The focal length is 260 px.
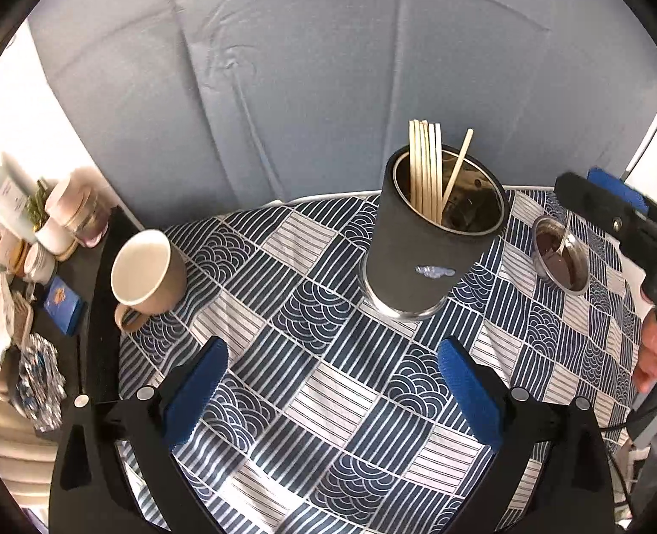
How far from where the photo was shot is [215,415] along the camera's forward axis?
239mm

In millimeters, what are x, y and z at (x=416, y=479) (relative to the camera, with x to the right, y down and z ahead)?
(95, 234, 204)

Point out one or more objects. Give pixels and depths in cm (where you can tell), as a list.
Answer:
- dark cylindrical holder (422, 252): 18.6 cm
- small metal cup (560, 255)
- black side shelf (89, 277)
- beige mug (145, 278): 27.5 cm

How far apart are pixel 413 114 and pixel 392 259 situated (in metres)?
0.184

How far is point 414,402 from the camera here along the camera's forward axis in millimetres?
249

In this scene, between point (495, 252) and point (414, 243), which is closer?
point (414, 243)

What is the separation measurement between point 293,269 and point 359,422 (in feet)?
0.653

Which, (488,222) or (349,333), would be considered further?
(349,333)

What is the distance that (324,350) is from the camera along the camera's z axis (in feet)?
0.920

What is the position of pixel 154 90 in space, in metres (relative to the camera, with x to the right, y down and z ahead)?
(-0.180, -0.181, 0.178)

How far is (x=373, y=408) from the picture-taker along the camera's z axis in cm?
24.7

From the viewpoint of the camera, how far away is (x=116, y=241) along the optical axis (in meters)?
0.294

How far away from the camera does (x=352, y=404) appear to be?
0.251 meters

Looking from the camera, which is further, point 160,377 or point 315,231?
point 315,231

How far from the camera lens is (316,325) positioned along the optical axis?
294mm

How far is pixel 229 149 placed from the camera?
0.273 m

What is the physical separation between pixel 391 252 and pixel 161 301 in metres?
0.261

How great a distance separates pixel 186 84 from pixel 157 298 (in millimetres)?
234
